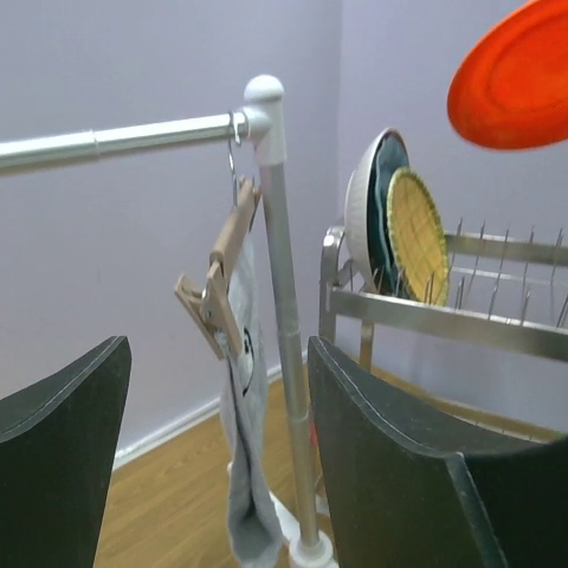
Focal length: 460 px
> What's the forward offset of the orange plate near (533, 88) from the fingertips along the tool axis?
Looks like 27 cm.
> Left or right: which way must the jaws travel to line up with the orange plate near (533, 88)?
Right, judging by the image.
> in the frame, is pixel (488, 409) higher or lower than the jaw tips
Pixel (488, 409) is lower in the frame.
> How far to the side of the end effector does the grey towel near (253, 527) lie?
Approximately 2 cm to the right.
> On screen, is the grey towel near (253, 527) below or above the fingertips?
In the 2D image, the grey towel near (253, 527) is below the fingertips.
